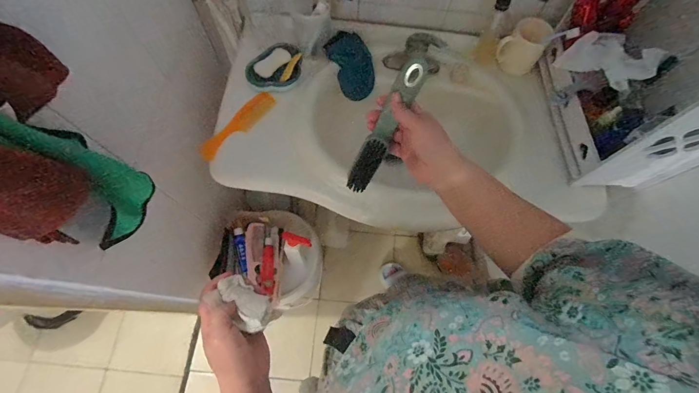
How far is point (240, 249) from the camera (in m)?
0.941
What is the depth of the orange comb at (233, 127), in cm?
69.2
